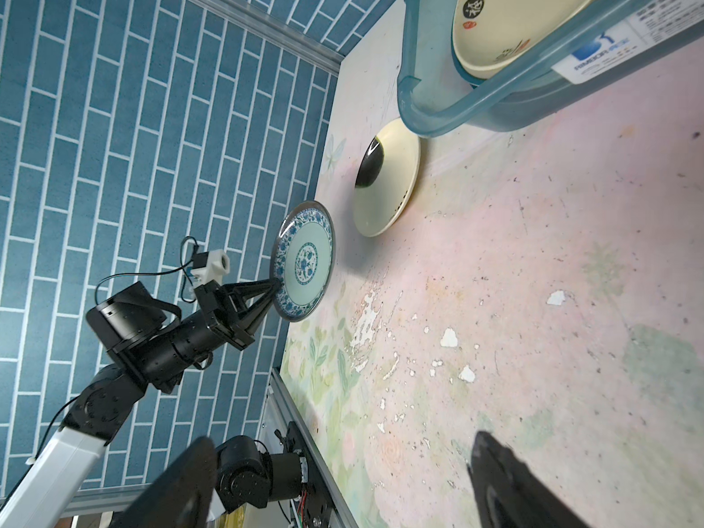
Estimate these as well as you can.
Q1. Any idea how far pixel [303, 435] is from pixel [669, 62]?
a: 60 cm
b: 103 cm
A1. a

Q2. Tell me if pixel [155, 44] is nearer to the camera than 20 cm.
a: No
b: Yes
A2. a

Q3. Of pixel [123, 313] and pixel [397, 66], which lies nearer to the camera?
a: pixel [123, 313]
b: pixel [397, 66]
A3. a

